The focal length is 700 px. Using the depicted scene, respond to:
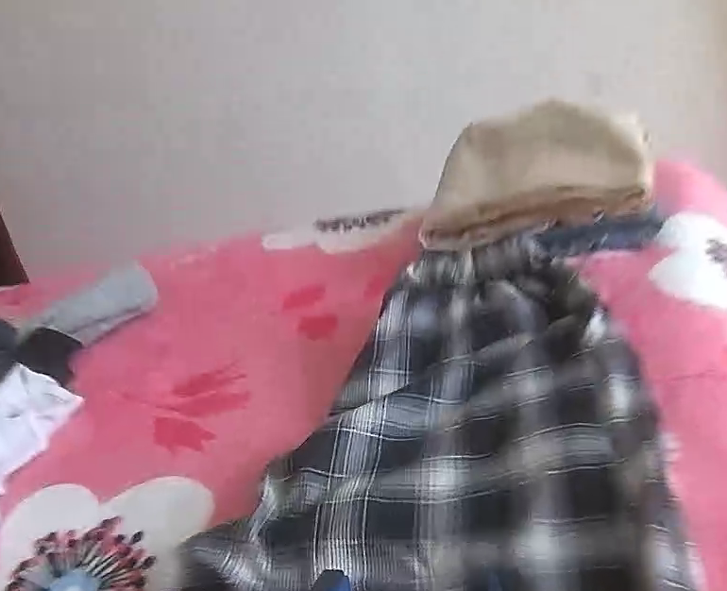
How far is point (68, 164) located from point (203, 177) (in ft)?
1.553

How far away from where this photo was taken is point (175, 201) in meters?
1.968

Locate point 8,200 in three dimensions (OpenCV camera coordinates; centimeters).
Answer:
(-117.5, -35.5, 213.0)

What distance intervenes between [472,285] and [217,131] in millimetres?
1501

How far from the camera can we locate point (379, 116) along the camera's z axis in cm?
167.2

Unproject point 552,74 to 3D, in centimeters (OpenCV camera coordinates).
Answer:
(40.9, -50.9, 149.2)

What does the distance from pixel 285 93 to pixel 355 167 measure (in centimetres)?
25.8

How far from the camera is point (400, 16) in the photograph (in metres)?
1.522

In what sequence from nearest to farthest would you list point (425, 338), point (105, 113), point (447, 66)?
point (425, 338)
point (447, 66)
point (105, 113)

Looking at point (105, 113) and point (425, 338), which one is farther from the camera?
point (105, 113)

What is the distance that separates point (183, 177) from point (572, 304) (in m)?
1.681

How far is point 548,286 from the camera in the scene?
425mm

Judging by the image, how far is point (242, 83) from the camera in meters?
1.722

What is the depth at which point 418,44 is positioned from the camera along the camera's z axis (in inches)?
60.96

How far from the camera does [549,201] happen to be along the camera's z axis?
19.25 inches

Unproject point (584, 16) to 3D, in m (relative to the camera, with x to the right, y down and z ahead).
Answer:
(0.459, -0.624, 1.401)

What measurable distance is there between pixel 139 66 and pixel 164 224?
478mm

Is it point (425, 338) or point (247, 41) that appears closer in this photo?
point (425, 338)

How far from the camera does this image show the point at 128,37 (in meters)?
1.730

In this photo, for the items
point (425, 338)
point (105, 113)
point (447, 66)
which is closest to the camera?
point (425, 338)

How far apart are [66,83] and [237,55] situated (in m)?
0.560

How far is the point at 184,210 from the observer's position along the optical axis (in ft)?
6.463
